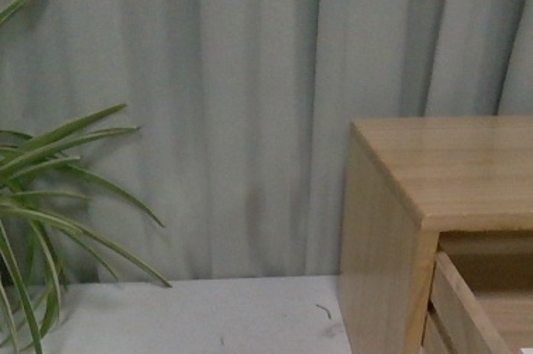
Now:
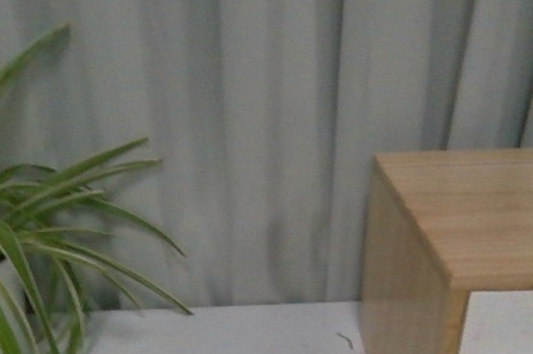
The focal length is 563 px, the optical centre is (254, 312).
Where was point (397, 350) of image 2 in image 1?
[373, 309]
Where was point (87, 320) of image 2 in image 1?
[64, 292]
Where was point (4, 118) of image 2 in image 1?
out of view
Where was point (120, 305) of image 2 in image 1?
[98, 278]
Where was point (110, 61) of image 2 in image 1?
[88, 24]
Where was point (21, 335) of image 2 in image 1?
out of view
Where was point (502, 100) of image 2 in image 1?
[478, 70]
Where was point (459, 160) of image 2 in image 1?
[435, 125]
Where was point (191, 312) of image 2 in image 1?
[170, 285]
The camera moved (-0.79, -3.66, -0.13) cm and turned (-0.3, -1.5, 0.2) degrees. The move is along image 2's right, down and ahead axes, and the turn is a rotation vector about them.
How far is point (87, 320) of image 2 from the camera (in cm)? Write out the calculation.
In image 1: (64, 292)
Lens distortion: small
Without the rotation = (64, 292) rotated by (0.3, 1.5, -0.2) degrees = (80, 290)
Disparity in y = 290 - 320 = -30 px
Pixels from centre = 290 - 312 = -22 px
Depth = (focal length · move down - pixels from centre · move ahead) / disparity = (563 · (-3.66) - (-22) · (-0.13)) / (-30) = (-2060.58 - 2.86) / (-30) = -2063.44 / (-30) = 68.8 cm
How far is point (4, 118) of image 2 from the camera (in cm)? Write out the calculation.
In image 1: out of view, so can't triangulate
Depth ≈ 56.0 cm
